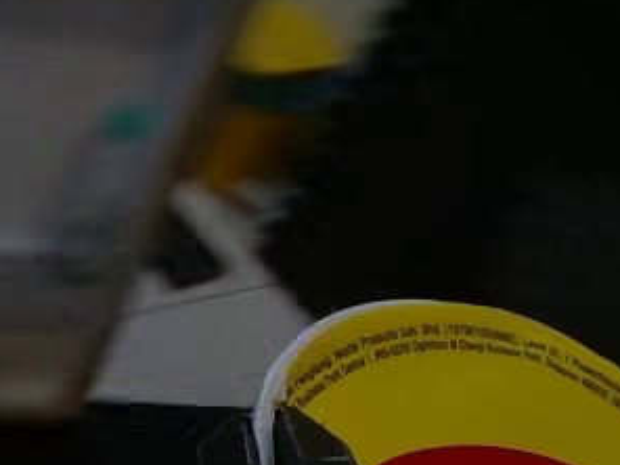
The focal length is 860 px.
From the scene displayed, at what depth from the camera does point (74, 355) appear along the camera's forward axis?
0.858 meters

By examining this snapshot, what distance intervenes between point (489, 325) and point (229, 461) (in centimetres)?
7.6

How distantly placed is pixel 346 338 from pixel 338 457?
5.4 cm

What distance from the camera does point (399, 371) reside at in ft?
0.478

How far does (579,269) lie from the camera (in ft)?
3.515

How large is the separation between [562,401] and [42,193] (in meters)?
0.628

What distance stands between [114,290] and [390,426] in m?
0.694

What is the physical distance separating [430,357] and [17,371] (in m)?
0.789

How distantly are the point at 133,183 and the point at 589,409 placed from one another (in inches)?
24.17

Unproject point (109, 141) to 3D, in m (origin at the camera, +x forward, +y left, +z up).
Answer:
(0.694, 0.164, 0.075)

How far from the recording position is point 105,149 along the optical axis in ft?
2.281

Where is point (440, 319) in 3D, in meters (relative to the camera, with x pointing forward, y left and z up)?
(0.154, -0.023, -0.016)

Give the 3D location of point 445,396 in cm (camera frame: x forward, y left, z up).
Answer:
(14.7, -2.3, -2.8)

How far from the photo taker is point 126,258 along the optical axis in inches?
30.79

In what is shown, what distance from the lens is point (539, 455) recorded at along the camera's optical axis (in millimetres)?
147

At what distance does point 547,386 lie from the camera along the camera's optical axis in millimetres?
152

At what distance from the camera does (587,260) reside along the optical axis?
42.06 inches

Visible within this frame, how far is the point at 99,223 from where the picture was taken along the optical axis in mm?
742
